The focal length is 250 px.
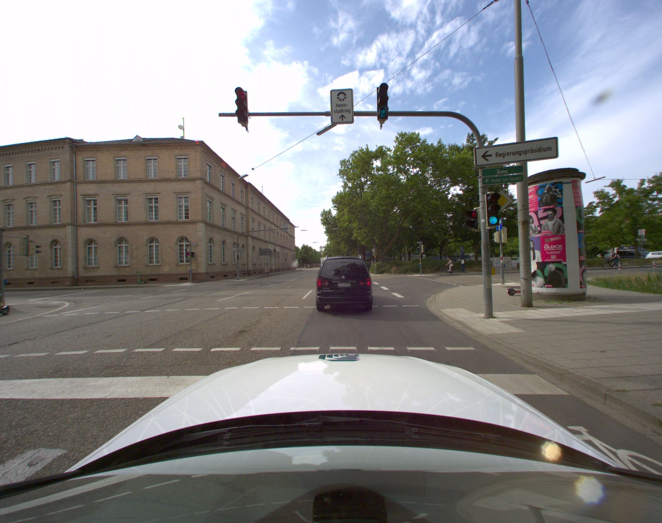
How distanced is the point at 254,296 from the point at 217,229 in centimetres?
1946

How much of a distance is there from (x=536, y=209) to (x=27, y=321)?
1652cm

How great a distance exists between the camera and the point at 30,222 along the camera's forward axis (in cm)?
2496

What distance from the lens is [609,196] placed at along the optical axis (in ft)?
105

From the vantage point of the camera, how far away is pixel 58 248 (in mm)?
24353

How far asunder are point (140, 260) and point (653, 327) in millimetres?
31769

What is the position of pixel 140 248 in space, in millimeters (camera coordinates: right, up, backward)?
(-18994, 1106, -24154)

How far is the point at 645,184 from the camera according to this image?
30.3 metres

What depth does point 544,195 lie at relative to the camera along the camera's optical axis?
25.9 feet

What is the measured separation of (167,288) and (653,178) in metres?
51.6

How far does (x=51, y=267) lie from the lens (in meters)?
24.3

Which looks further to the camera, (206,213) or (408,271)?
(408,271)

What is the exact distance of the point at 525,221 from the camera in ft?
28.2

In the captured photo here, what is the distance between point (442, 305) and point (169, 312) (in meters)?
9.10

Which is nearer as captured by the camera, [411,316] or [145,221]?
[411,316]

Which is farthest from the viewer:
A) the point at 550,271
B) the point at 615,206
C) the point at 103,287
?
the point at 615,206

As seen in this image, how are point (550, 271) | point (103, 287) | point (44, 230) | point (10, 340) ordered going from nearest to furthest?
1. point (10, 340)
2. point (550, 271)
3. point (103, 287)
4. point (44, 230)

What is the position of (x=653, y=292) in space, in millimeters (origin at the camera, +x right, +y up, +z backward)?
(10646, -1063, -8284)

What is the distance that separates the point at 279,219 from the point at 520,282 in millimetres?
53745

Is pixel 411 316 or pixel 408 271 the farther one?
pixel 408 271

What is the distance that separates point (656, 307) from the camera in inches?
241

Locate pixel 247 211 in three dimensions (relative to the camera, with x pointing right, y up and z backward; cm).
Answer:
(-1309, 712, -3663)

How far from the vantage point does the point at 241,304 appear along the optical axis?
29.8 feet
